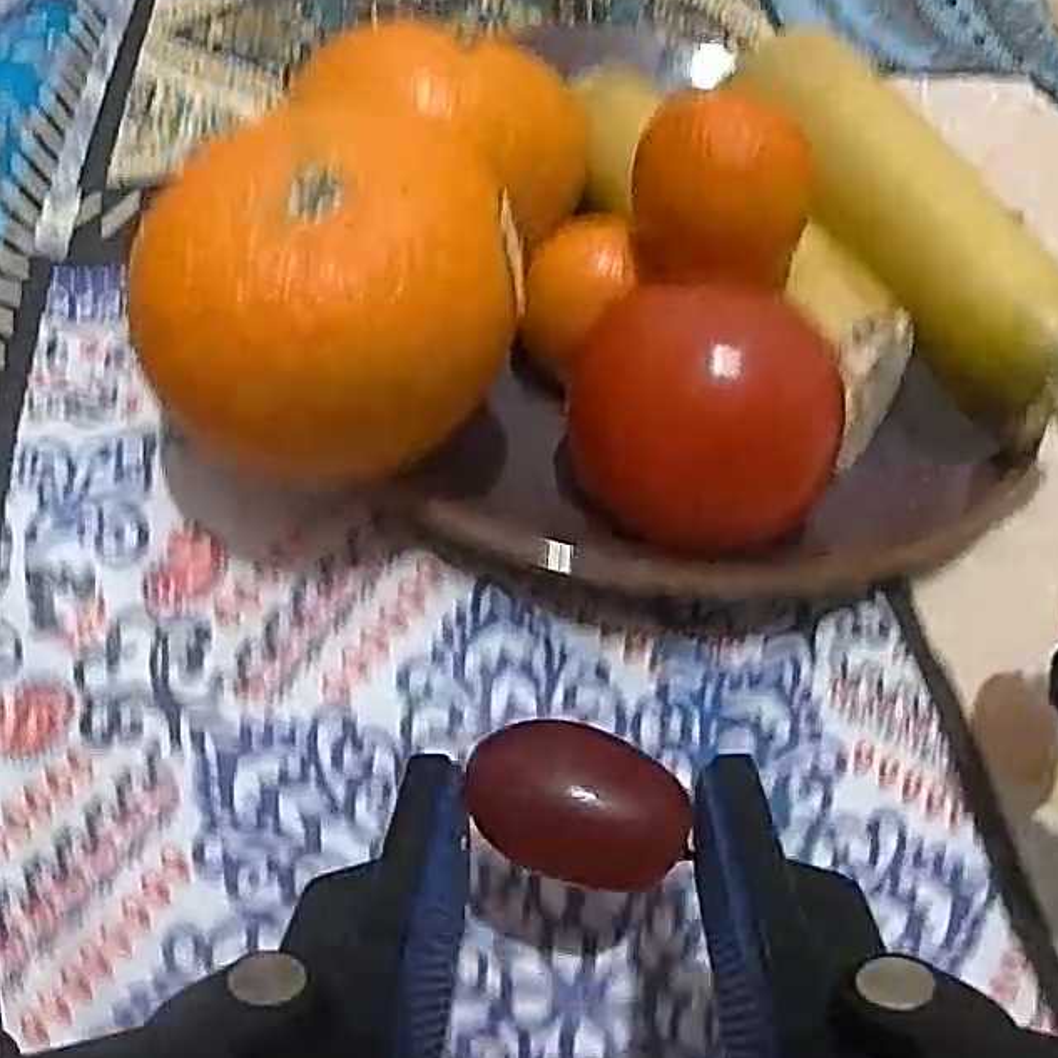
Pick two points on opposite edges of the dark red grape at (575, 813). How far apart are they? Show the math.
Real span ≈ 1.9 cm
Endpoints: (548, 880), (609, 733)
Span in the image = √((609 − 548)² + (880 − 733)²) = 159 px
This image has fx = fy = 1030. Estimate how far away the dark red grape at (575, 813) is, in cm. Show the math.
Distance = focal length × real span / span in the image = 1030 × 1.9 / 159 = 12.3 cm
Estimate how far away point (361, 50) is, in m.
0.186
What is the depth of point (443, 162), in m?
0.149
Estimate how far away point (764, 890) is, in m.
0.094
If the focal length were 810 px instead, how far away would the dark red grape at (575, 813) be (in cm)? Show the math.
Distance = focal length × real span / span in the image = 810 × 1.9 / 159 = 9.7 cm
